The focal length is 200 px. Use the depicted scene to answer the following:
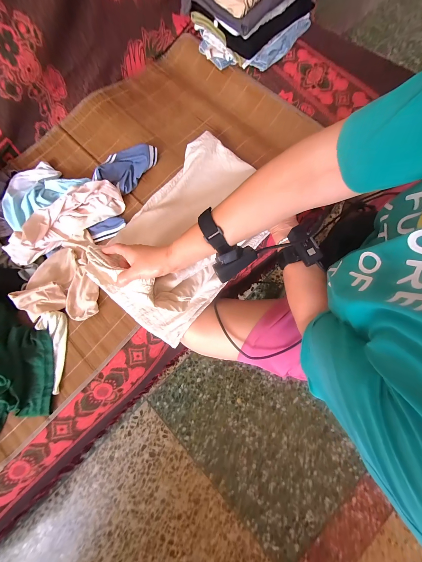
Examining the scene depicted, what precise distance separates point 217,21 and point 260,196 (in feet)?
2.108

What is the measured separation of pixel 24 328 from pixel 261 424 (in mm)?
801

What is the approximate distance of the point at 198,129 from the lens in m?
0.558

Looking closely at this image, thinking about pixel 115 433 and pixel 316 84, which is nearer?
pixel 316 84

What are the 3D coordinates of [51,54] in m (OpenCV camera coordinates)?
(-0.385, -0.546, 0.484)

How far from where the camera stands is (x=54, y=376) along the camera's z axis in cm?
41.8

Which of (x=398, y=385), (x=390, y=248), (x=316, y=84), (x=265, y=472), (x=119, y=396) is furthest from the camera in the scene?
(x=265, y=472)

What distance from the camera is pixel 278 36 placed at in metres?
0.555

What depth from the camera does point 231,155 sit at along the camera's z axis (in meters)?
0.513

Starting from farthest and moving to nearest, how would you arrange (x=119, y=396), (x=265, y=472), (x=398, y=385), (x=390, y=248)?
1. (x=265, y=472)
2. (x=119, y=396)
3. (x=390, y=248)
4. (x=398, y=385)

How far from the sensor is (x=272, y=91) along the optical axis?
0.559 m

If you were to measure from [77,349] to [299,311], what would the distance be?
455mm

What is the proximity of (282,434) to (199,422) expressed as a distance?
30.7cm

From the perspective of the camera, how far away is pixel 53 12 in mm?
442

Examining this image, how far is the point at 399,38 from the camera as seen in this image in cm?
120.5

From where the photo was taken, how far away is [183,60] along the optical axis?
0.628 m

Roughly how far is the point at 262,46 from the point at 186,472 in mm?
1351

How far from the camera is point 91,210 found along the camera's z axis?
0.485 meters

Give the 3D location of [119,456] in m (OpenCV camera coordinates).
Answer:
(-0.334, 0.638, 0.750)

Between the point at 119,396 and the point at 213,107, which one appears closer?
the point at 119,396

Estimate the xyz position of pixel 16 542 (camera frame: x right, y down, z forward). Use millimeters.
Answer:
(-656, 880, 692)

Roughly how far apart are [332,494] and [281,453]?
0.196 m
